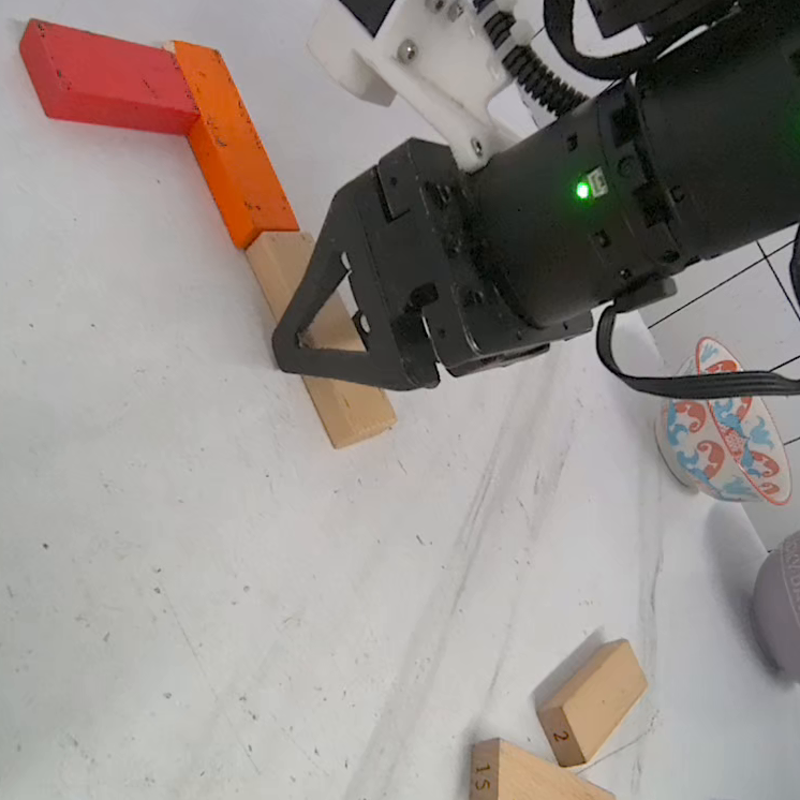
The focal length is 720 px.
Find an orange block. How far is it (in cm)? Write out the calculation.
Position in the image: (228, 150)
Edge pixels: (180, 42), (265, 231)
Size in pixels = sqrt((265 - 180)^2 + (231 - 42)^2) = 207 px
Physical size: about 8.8 cm
Depth = focal length * physical size / size in pixels = 720 * 8.8 / 207 = 30.6 cm
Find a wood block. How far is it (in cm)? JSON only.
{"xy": [529, 794], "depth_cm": 27.7}
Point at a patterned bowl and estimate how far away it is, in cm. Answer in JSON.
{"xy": [722, 449], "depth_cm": 47.5}
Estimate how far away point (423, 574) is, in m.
0.30
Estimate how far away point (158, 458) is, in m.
0.24
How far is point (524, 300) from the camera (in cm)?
23.3
